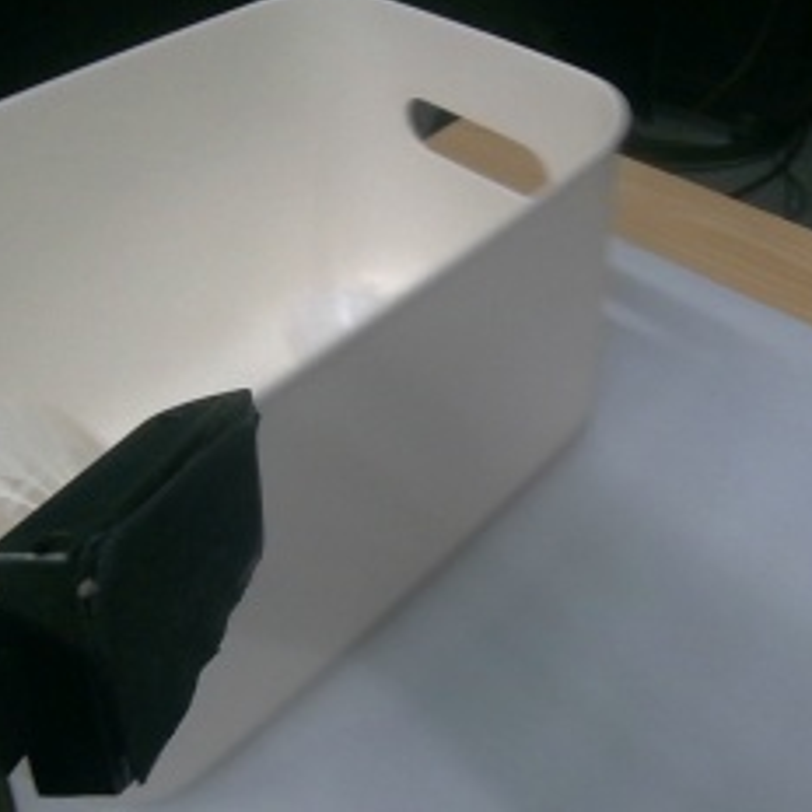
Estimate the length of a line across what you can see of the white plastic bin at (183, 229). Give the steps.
Real size ≈ 22.3 cm
Edge pixels: (19, 94), (430, 568)
Size in the image = √((430 - 19)² + (568 - 94)²) = 627 px
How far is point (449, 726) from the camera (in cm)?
25.8
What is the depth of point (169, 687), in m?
0.07
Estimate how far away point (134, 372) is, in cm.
34.7
